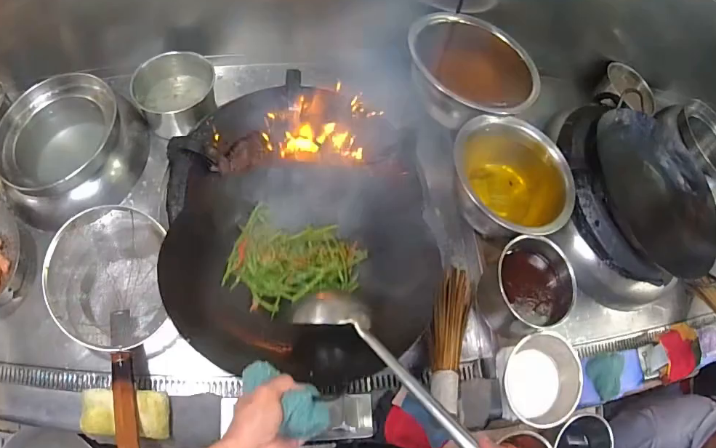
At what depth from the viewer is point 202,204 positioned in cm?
75.7

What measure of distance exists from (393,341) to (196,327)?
31.8 centimetres

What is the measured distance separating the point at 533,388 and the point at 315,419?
1.537 ft

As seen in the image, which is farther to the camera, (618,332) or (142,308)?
(618,332)

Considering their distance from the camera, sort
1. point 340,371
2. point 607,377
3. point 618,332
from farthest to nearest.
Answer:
point 618,332 → point 607,377 → point 340,371

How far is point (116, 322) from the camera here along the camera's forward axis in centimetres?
73.6

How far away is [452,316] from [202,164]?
549 millimetres

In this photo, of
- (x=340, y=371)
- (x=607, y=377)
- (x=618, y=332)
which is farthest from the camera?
(x=618, y=332)

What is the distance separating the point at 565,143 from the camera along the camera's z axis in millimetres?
973

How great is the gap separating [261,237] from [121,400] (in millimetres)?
374

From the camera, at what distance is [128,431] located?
582 mm

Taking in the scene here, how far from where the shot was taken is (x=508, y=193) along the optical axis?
89.8 cm

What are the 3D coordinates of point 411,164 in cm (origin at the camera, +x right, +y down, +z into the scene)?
(10.6, -11.4, 86.6)

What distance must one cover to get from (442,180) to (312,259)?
405mm

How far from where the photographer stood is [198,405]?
26.85 inches

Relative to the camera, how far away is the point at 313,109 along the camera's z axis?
0.817 m

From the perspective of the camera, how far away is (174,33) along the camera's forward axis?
1049 millimetres

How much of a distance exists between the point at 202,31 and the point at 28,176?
1.916 feet

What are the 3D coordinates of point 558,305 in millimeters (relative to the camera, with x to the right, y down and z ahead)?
(385, 149, 778)

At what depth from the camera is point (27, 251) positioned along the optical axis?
0.803 meters

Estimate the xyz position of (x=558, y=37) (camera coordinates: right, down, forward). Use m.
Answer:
(0.640, -0.558, 1.198)

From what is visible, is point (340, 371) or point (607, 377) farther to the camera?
point (607, 377)

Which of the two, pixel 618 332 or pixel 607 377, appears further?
pixel 618 332
